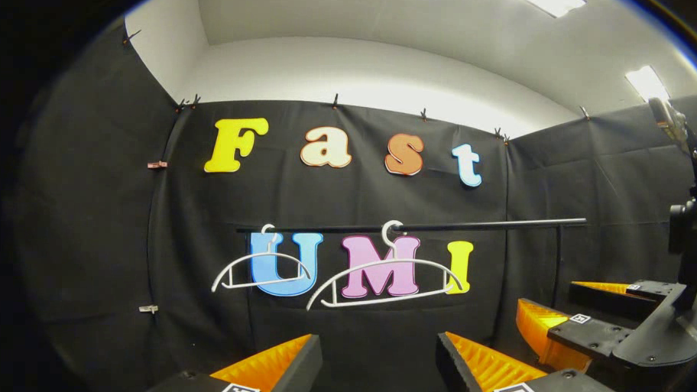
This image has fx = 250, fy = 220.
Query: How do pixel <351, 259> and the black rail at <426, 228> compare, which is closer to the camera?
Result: The black rail at <426, 228>, by the look of it.
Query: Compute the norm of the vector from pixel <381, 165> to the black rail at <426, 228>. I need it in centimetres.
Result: Just about 74.5 centimetres.
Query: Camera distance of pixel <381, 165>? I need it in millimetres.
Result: It's 1185 millimetres away.
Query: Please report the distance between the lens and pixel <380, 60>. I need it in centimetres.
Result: 163.3 centimetres or so.
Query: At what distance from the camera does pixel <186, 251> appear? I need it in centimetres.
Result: The camera is 92.0 centimetres from pixel <186, 251>.
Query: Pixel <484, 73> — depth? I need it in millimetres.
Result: The camera is 1813 millimetres from pixel <484, 73>.
